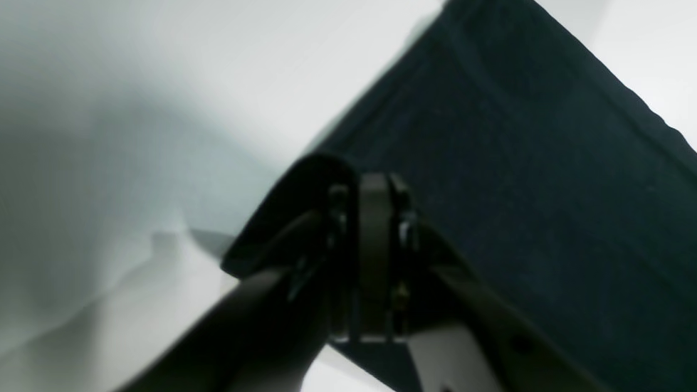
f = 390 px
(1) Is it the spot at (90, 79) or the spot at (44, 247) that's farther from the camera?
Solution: spot at (90, 79)
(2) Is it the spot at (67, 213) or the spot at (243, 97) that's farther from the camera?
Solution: spot at (243, 97)
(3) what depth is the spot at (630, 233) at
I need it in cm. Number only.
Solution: 27.4
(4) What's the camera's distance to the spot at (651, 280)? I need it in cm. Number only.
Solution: 26.6
